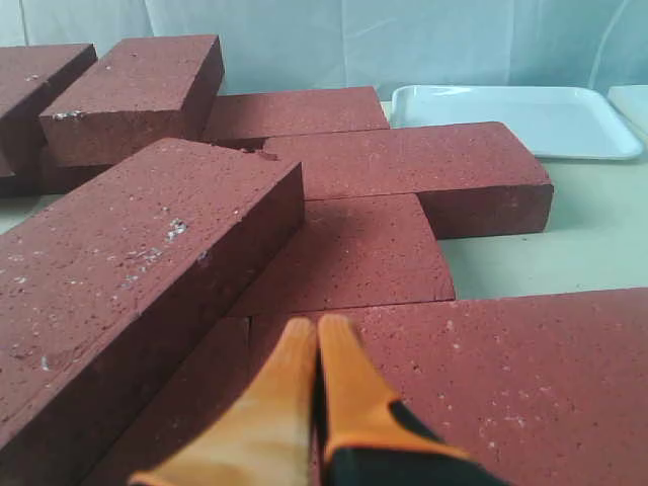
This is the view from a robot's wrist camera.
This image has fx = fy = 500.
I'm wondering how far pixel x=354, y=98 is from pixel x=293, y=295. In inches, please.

~12.4 inches

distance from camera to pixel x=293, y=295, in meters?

~0.303 meters

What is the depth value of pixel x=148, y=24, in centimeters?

~64.0 centimeters

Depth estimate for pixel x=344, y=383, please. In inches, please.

~3.4 inches

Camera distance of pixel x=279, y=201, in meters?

~0.323 meters

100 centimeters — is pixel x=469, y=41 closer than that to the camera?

yes

